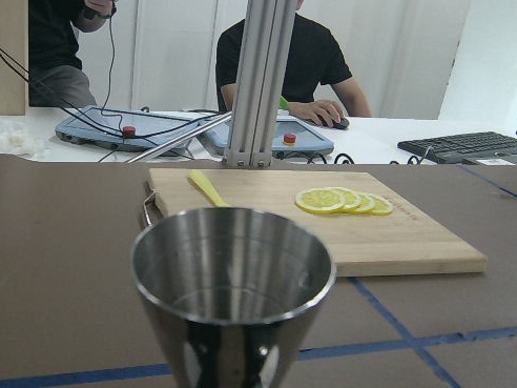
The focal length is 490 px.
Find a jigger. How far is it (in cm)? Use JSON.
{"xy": [234, 281], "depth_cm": 18.0}
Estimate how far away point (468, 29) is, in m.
2.229
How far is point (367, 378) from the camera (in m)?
0.353
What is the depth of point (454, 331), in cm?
41.4
